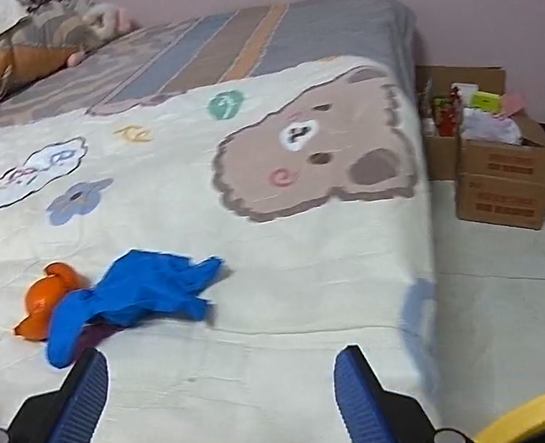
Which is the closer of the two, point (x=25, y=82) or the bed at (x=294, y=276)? the bed at (x=294, y=276)
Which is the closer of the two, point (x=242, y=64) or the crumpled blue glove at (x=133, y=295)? the crumpled blue glove at (x=133, y=295)
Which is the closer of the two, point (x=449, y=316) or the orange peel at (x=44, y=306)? the orange peel at (x=44, y=306)
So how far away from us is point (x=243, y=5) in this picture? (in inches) 60.2 inches
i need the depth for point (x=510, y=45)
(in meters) 1.369 meters
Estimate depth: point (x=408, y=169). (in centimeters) 33.3 centimeters
